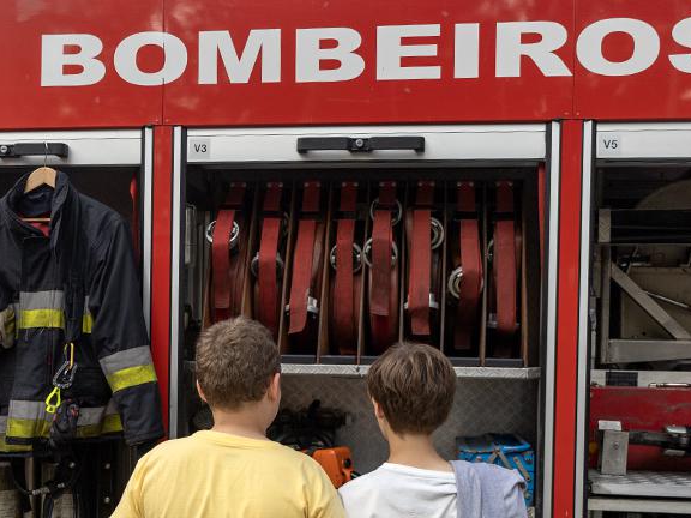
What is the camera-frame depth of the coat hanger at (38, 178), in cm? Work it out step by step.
Edges: (46, 142), (34, 223)
Physical size parallel to the image plane ≈ 29.3 cm
Size in pixels = sqrt((46 - 34)^2 + (223 - 142)^2) = 82 px
Focal length ≈ 690 px
Depth = focal length * physical size / size in pixels = 690 * 29.3 / 82 = 246.5 cm
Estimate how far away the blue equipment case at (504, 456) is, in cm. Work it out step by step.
Edges: (455, 438), (534, 491)
Physical size parallel to the image plane ≈ 35.4 cm
Size in pixels = sqrt((534 - 455)^2 + (491 - 438)^2) = 95 px
Depth = focal length * physical size / size in pixels = 690 * 35.4 / 95 = 257.1 cm
